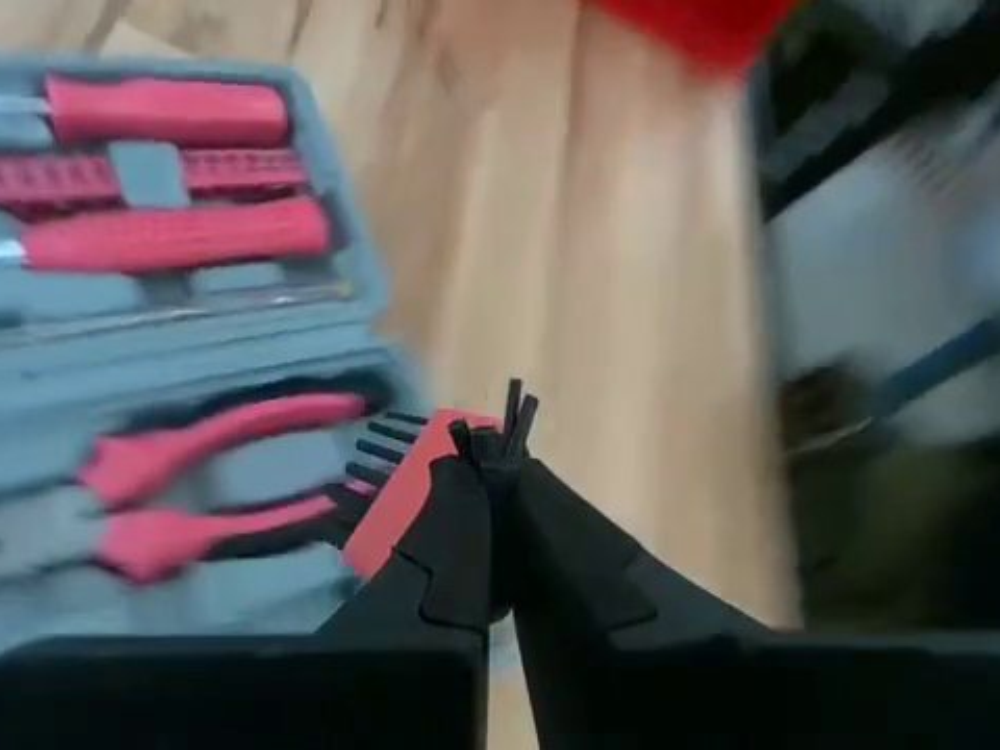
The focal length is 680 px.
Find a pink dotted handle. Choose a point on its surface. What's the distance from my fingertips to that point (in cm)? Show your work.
Where the fingertips would meet: pixel (489, 500), depth: about 11.0 cm
Pink dotted handle: pixel (113, 240), depth: about 22.9 cm
Ahead = object depth - fingertip depth = 22.9 - 11.0 = 11.9 cm
Right of the fingertips: about -11.7 cm
Down from the fingertips: about -6.8 cm
Straight-line distance = sqrt(ahead^2 + right^2 + down^2) = sqrt(11.9^2 + (-11.7)^2 + (-6.8)^2) = 18.0 cm
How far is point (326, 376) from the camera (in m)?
0.246
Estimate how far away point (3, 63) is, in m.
0.236
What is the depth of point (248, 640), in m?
0.035
